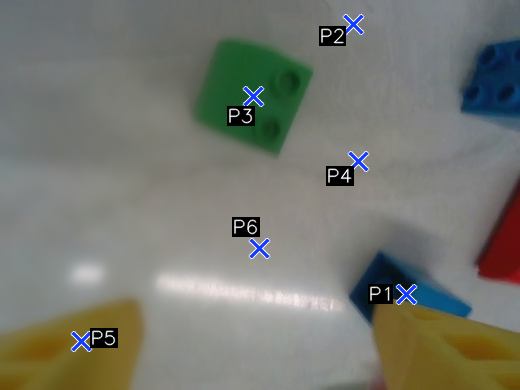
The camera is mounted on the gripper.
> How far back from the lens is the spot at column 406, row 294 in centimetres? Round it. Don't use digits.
Fourteen centimetres.
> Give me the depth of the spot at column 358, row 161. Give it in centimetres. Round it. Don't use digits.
Fifteen centimetres.
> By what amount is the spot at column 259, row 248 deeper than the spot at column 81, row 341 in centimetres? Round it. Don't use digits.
Nine centimetres.
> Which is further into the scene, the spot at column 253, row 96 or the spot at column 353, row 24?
The spot at column 353, row 24.
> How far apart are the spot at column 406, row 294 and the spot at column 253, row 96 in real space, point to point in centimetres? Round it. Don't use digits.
Eleven centimetres.
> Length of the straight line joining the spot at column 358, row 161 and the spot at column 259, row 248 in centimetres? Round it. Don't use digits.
Six centimetres.
